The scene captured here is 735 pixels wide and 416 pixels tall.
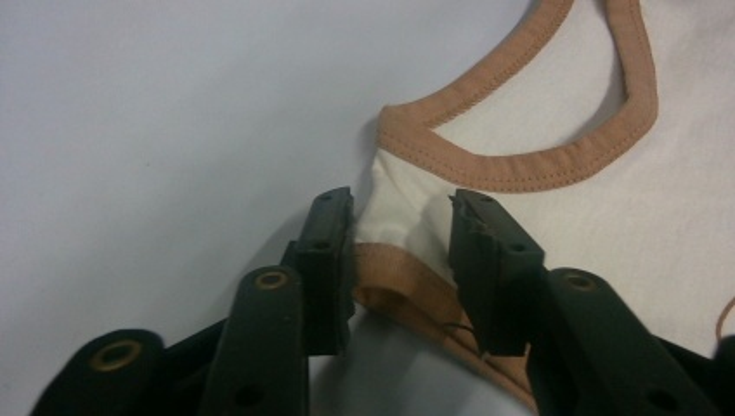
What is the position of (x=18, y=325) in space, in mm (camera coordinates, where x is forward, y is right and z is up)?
(99, -93, -31)

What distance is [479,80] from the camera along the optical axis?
0.426 ft

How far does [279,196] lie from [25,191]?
0.076 m

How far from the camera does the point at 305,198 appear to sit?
11.3cm

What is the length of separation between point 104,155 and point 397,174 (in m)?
0.091

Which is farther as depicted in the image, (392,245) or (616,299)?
(392,245)

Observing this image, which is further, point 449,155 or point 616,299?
point 449,155

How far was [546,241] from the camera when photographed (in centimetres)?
11.2

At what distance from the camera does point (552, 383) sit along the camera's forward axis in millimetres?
63

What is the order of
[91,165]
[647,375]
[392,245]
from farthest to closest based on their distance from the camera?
[91,165] → [392,245] → [647,375]

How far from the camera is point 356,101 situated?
126 mm

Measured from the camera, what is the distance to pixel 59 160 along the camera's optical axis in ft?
0.379

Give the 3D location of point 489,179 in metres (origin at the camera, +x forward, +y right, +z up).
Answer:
(0.117, 0.038, 0.009)

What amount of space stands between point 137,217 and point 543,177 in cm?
12.4

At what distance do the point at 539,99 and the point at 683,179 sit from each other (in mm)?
52

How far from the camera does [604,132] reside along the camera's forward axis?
123 mm

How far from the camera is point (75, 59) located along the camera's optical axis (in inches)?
5.03

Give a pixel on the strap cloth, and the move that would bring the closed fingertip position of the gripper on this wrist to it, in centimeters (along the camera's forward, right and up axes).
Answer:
(399, 208), offset (-1.7, -0.1, 0.7)
